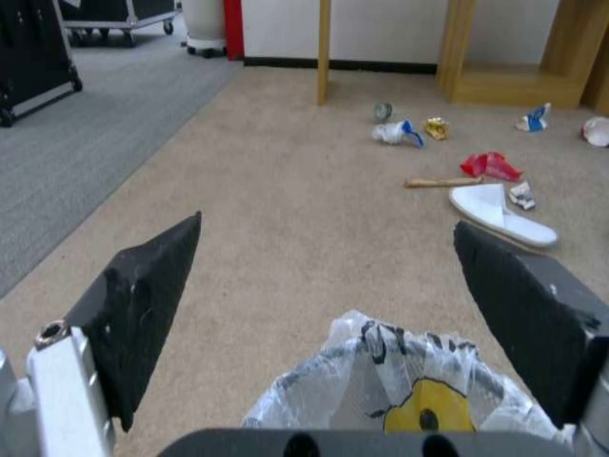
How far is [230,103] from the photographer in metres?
1.509

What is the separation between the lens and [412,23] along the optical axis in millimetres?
1844

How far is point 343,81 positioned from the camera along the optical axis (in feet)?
5.835

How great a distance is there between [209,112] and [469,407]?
4.673 ft

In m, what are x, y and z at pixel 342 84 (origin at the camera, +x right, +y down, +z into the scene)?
(0.207, -0.619, 1.736)

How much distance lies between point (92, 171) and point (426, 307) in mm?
1071

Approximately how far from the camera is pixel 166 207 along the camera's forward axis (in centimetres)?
88.1

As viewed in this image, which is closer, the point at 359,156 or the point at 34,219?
the point at 34,219

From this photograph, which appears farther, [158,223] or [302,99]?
[302,99]

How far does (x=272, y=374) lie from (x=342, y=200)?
48.0 centimetres

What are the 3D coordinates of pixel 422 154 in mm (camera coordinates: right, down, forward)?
(419, -207, 1114)

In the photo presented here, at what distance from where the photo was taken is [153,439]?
0.456 metres

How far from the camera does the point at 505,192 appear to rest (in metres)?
0.924

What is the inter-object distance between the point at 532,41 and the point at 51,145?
242.6cm

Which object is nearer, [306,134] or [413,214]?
[413,214]

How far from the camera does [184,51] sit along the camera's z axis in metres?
2.412

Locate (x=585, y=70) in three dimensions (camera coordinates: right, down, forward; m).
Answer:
(1.295, -0.561, 1.438)

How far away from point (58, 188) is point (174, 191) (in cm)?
36.2

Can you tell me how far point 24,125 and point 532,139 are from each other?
6.799 ft

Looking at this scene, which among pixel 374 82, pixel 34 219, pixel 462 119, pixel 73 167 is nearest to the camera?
pixel 34 219

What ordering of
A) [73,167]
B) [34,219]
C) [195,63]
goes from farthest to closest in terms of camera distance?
[195,63] > [73,167] > [34,219]

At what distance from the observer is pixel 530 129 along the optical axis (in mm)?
1274

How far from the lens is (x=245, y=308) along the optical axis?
2.054 ft
